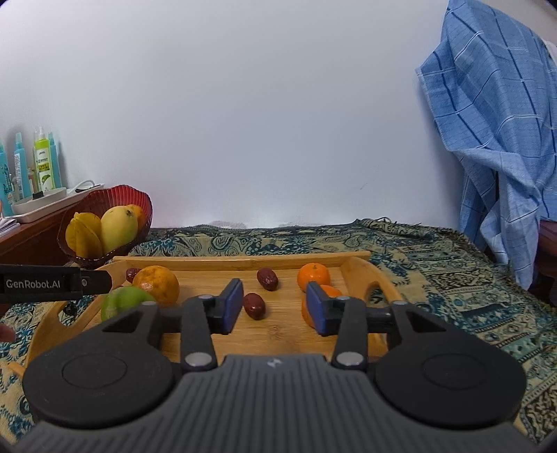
green apple position in the image - (122, 299)
3D dist the spot at (359, 99) to the spot at (305, 228) - 32.9 centimetres.
red bowl pixel - (139, 200)
the spot at (336, 147) camera distance - 57.9 centimetres.
